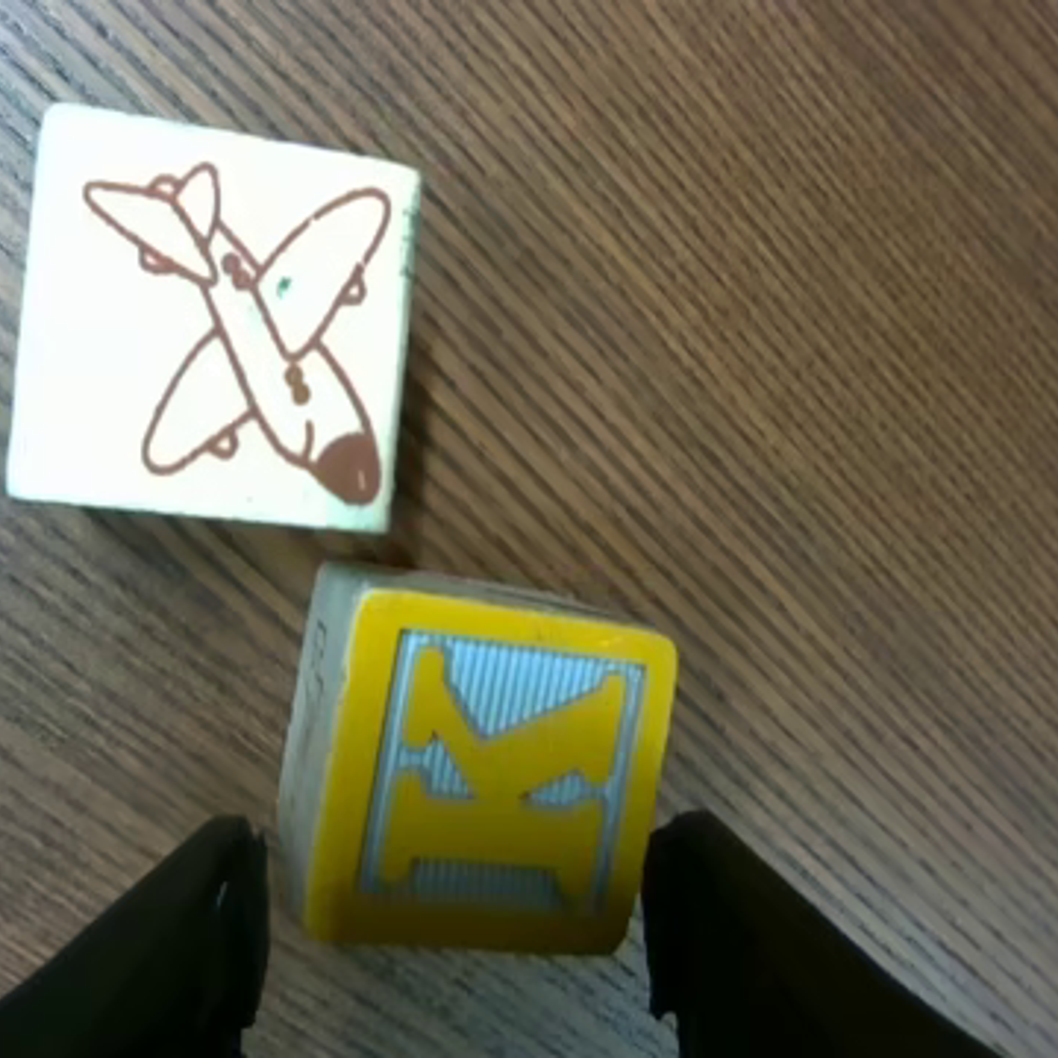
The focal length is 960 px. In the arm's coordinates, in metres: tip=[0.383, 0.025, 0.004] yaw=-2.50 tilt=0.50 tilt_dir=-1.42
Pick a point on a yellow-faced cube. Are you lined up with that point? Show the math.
Yellow-faced cube: pixel (483, 695)
Spot straight below the gripper: (459, 868)
Offset right in the image ≈ -0.002 m
Offset up in the image ≈ 0.020 m
Image right, in the arm's axes = (cos(yaw), sin(yaw)) = (cos(-2.50), sin(-2.50)) = (-0.801, -0.598)
Image up, in the arm's axes = (-sin(yaw), cos(yaw)) = (0.598, -0.801)
Move = offset right * image right + offset up * image up = -0.002 * (-0.801, -0.598) + 0.020 * (0.598, -0.801) = (0.014, -0.015) m
Target = tip + move = (0.383, 0.025) + (0.014, -0.015) = (0.397, 0.010) m
Length of the move = sqrt(0.014^2 + (-0.015)^2) = 0.021 m
Lined up (within 0.02 m)? 0.021 >= 0.02, so no
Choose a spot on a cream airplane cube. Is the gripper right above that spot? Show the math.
Cream airplane cube: pixel (221, 239)
Spot straight below the gripper: (459, 868)
Offset right in the image ≈ -0.024 m
Offset up in the image ≈ 0.057 m
Image right, in the arm's axes = (cos(yaw), sin(yaw)) = (cos(-2.50), sin(-2.50)) = (-0.801, -0.598)
Image up, in the arm's axes = (-sin(yaw), cos(yaw)) = (0.598, -0.801)
Move = offset right * image right + offset up * image up = -0.024 * (-0.801, -0.598) + 0.057 * (0.598, -0.801) = (0.053, -0.031) m
Target = tip + move = (0.383, 0.025) + (0.053, -0.031) = (0.436, -0.006) m
Length of the move = sqrt(0.053^2 + (-0.031)^2) = 0.061 m
Lined up (within 0.02 m)? 0.061 >= 0.02, so no
